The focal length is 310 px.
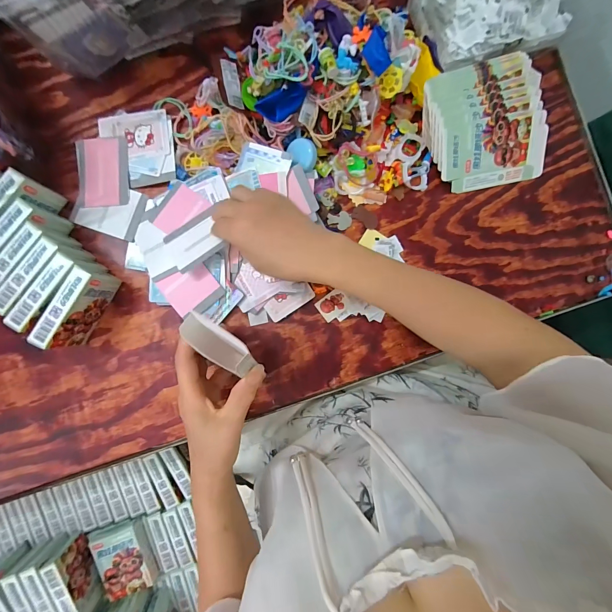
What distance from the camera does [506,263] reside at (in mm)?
421

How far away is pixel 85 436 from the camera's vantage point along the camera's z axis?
1.255 feet

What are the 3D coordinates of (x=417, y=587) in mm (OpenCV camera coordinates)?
(66, 166, 184)

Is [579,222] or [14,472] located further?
[579,222]

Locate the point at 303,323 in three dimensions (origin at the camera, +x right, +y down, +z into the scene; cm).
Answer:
(-0.3, 2.3, 40.4)

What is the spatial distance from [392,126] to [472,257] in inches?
8.05

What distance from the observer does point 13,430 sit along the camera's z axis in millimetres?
378

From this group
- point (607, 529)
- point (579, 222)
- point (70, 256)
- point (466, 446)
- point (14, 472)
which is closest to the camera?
point (607, 529)

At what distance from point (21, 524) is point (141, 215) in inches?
19.44

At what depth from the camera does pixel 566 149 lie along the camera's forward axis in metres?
0.426

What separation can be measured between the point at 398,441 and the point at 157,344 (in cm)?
30.6

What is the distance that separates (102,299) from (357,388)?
1.104 feet

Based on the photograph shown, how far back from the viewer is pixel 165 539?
47.6 centimetres

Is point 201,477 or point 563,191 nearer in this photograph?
point 201,477

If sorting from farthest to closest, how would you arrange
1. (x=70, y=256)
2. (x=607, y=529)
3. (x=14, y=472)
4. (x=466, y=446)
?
1. (x=14, y=472)
2. (x=70, y=256)
3. (x=466, y=446)
4. (x=607, y=529)

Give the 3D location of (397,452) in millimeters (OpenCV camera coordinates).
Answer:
(70, 112, 238)

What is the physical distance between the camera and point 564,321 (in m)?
0.712

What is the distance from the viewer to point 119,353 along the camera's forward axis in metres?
0.391

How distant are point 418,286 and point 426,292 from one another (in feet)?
0.037

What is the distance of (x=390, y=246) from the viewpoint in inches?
16.19

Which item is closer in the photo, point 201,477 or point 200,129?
point 201,477

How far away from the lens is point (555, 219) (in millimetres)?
426

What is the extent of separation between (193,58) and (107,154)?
0.173m
